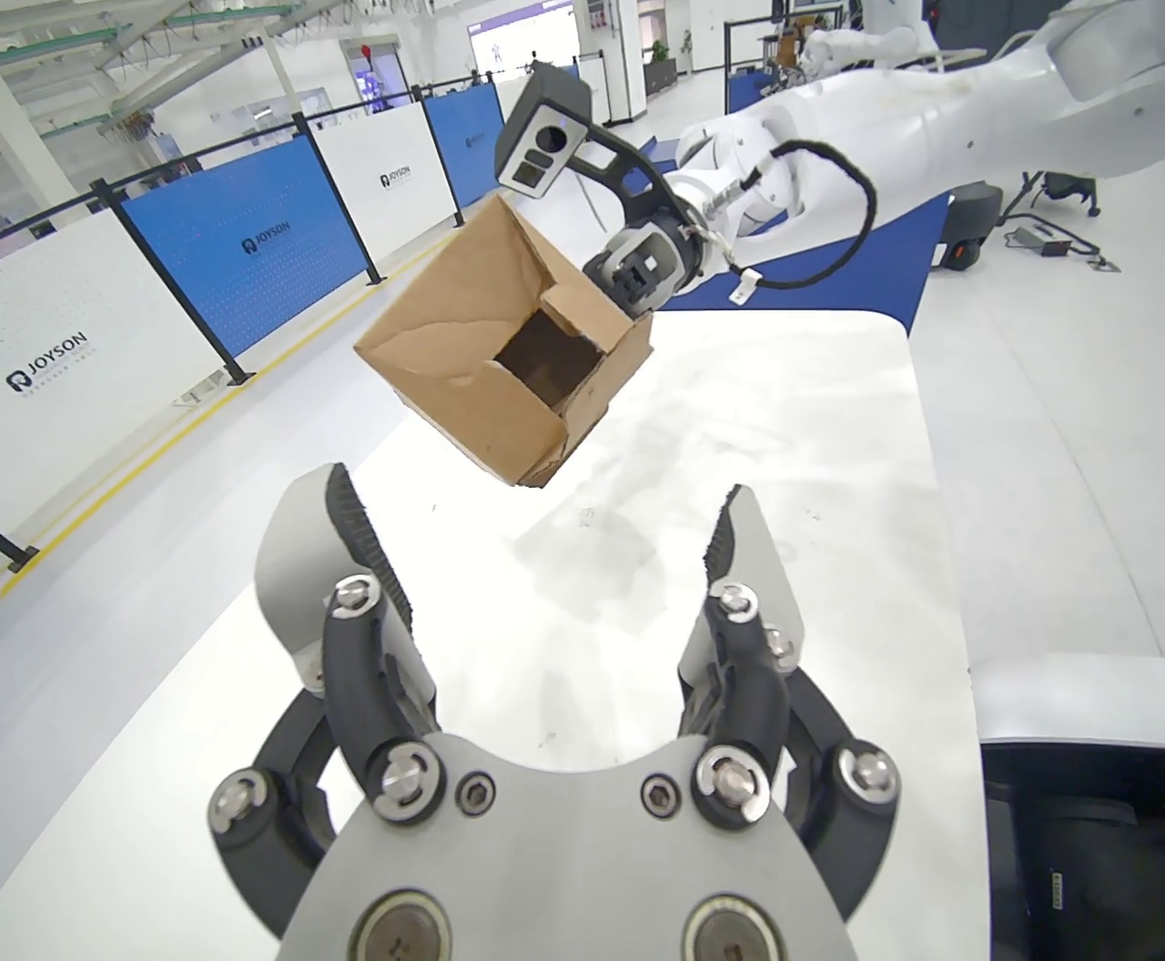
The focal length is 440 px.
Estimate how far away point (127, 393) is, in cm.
221.3
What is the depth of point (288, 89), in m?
3.540
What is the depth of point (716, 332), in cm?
59.0
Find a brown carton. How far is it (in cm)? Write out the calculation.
Pixel: (499, 345)
Opposite edges: (438, 428), (573, 265)
Apparent size = √((573 - 438)² + (428 - 265)²) = 212 px
Real size ≈ 8.0 cm
Distance = focal length × real size / apparent size = 440 × 8.0 / 212 = 16.6 cm
